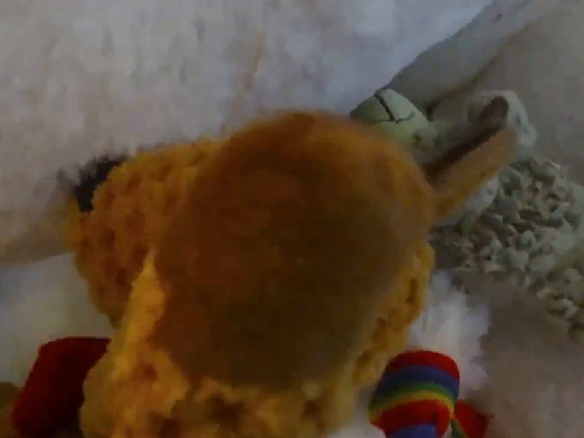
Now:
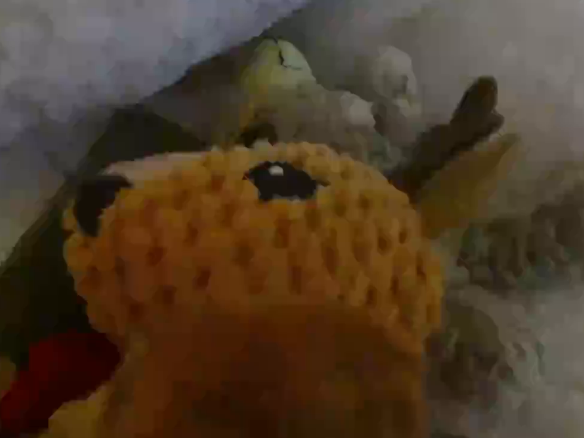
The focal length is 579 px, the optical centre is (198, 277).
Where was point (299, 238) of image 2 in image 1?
moved
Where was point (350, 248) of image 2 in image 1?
moved
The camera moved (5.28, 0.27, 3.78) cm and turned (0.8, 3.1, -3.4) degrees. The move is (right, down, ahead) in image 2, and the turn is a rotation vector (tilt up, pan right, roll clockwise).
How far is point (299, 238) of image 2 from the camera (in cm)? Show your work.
Match in image 1: it moved, so can't triangulate
Depth ≈ 8.8 cm
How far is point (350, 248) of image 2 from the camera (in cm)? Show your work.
Match in image 1: it moved, so can't triangulate
Depth ≈ 9.0 cm
